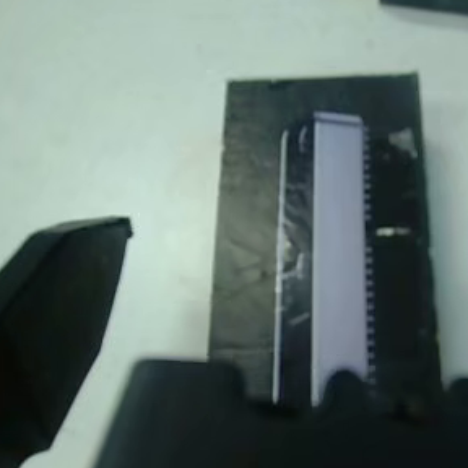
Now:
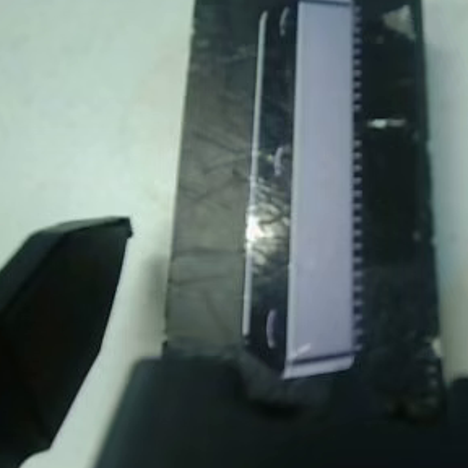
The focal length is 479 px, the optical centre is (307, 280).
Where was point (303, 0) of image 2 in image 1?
[318, 120]
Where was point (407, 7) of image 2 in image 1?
[409, 128]
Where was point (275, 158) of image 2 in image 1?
[297, 262]
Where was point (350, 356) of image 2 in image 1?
hidden
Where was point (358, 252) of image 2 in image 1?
[371, 348]
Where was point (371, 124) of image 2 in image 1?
[380, 232]
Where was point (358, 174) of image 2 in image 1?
[370, 277]
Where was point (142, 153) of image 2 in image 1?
[174, 244]
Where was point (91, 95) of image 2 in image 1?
[129, 190]
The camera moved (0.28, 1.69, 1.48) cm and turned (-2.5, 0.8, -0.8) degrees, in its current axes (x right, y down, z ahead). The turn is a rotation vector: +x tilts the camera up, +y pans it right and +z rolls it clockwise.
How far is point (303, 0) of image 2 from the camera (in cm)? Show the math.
Same point in image 1: (318, 120)
Lens distortion: small
Without the rotation = (318, 120) rotated by (2.5, -0.8, 0.8) degrees = (314, 97)
Shift in y = 97 − 0 = 97 px
Pixels from centre = 97 − 280 = -183 px
Depth = (focal length × move down − pixels from centre × move ahead) / shift = (479 × 1.69 − (-183) × 1.48) / 97 = (809.51 − (-270.84)) / 97 = 1080.35 / 97 = 11.1 cm
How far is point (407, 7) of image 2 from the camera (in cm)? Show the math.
Same point in image 1: (409, 128)
Lens distortion: small
Without the rotation = (409, 128) rotated by (2.5, -0.8, 0.8) degrees = (406, 107)
Shift in y = 107 − 7 = 100 px
Pixels from centre = 107 − 280 = -173 px
Depth = (focal length × move down − pixels from centre × move ahead) / shift = (479 × 1.69 − (-173) × 1.48) / 100 = (809.51 − (-256.04)) / 100 = 1065.55 / 100 = 10.7 cm
